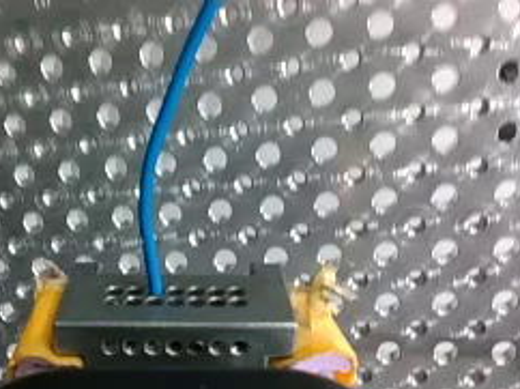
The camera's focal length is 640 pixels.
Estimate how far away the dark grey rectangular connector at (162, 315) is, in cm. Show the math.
Real size ≈ 4.3 cm
Opposite edges: (59, 315), (293, 315)
Size in pixels = 293 - 59 = 234 px
Depth = focal length × real size / size in pixels = 640 × 4.3 / 234 = 11.8 cm
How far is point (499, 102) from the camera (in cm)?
21.4
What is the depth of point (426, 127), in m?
0.22
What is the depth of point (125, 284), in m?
0.13
